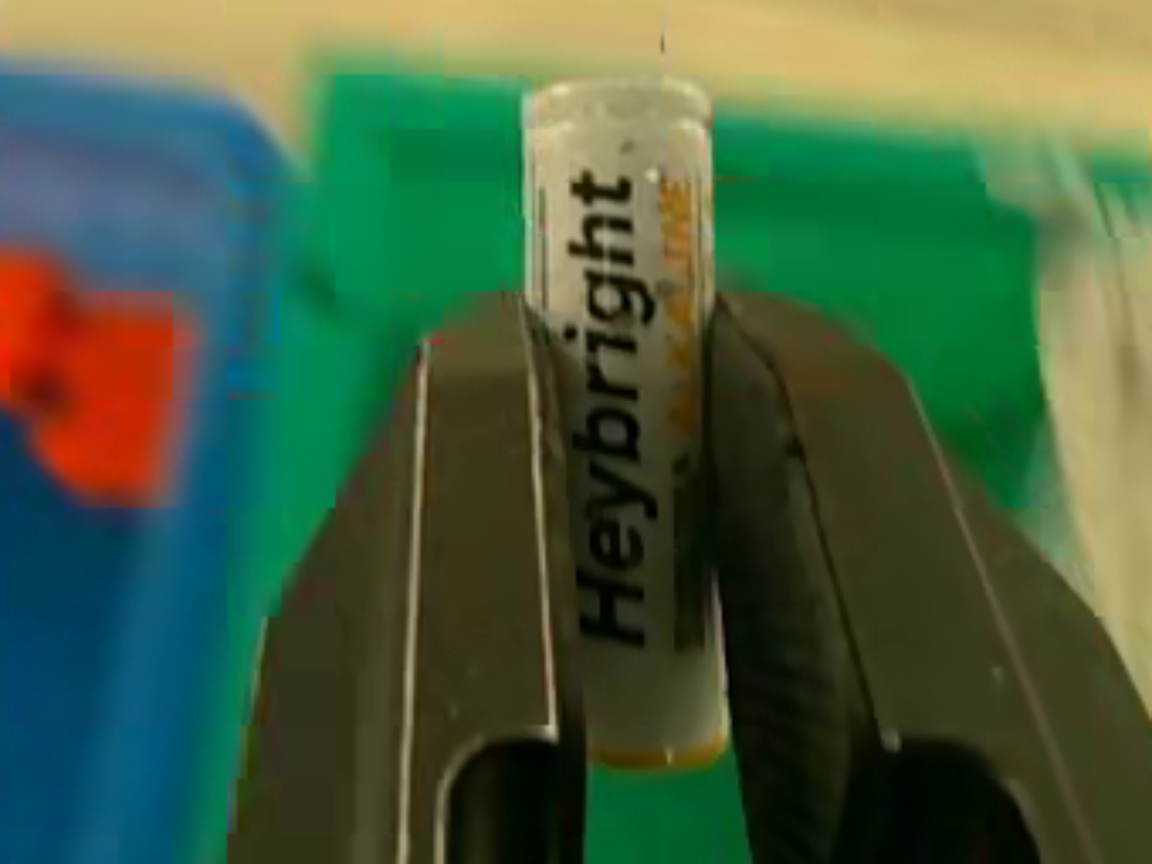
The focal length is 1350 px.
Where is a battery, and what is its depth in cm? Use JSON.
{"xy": [621, 404], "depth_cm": 8.7}
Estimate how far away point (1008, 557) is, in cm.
6.4
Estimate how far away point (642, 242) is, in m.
0.089
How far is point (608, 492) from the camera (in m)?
0.086
